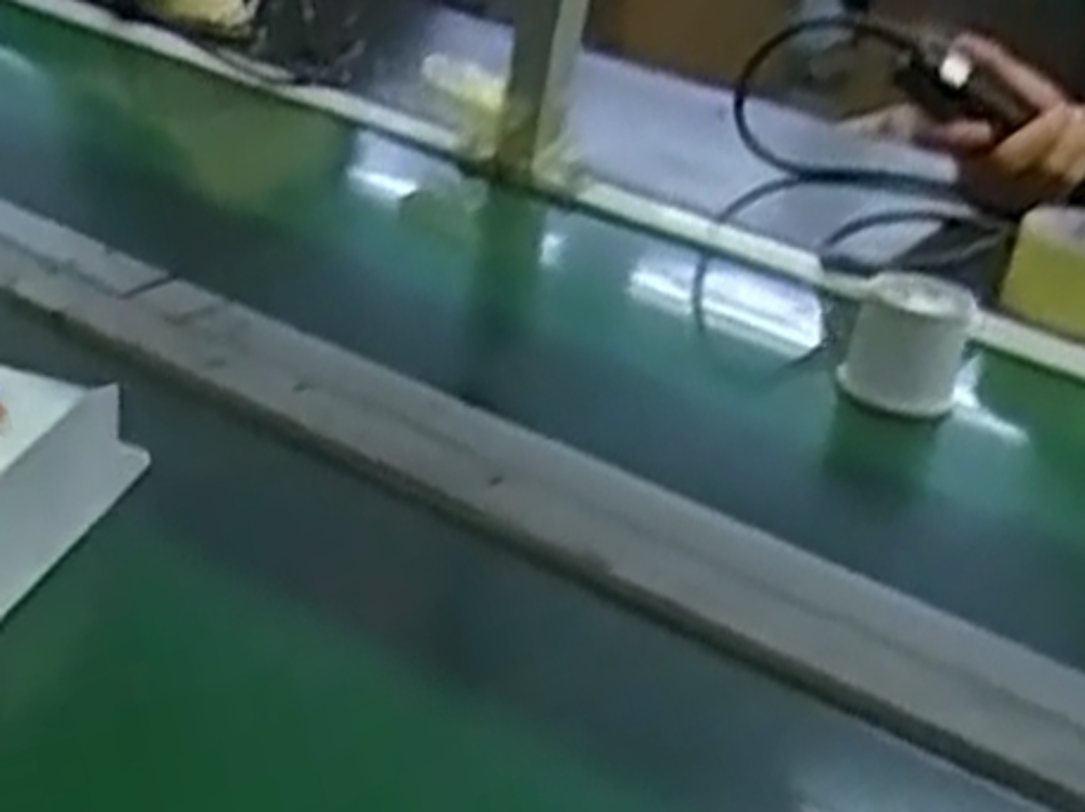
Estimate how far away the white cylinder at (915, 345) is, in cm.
91.2
